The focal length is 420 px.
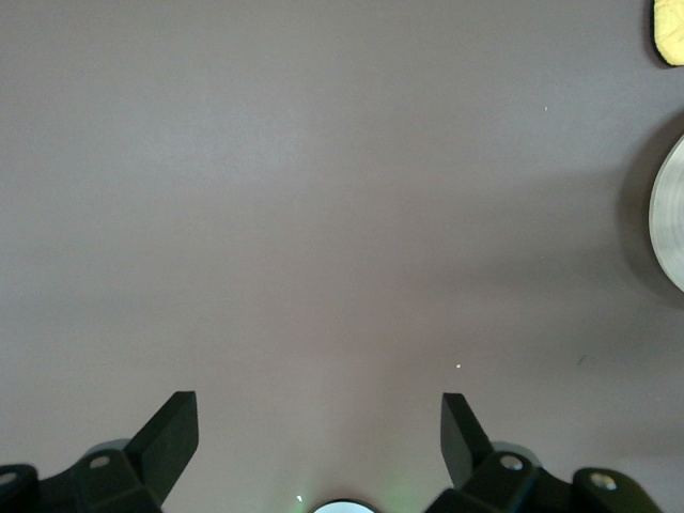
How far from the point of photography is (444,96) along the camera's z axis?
564mm

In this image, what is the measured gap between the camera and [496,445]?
0.669 meters

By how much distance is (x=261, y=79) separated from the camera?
0.572 m

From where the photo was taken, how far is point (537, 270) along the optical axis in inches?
23.98

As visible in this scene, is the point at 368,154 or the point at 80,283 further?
the point at 80,283

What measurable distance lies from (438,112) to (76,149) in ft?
1.736

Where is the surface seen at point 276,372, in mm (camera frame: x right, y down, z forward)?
(-111, 179, 666)

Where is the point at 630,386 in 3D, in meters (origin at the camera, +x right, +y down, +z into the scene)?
(0.443, 0.195, 0.639)

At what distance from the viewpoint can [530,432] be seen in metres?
0.664

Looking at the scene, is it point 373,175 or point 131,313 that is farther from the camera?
point 131,313

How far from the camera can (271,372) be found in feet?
2.188

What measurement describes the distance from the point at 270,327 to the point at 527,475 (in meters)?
0.576

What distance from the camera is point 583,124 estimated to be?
0.563m

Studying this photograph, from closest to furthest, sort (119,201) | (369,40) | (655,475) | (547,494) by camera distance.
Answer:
(547,494) → (369,40) → (119,201) → (655,475)

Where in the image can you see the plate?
[672, 231]

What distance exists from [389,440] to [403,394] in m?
0.087

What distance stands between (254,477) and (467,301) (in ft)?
1.542

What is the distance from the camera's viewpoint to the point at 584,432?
0.660 m
